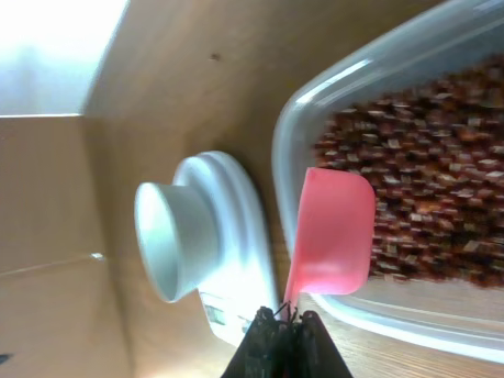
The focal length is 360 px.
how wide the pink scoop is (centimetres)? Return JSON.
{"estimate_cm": 2.5}
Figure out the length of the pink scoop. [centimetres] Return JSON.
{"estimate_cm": 4.1}
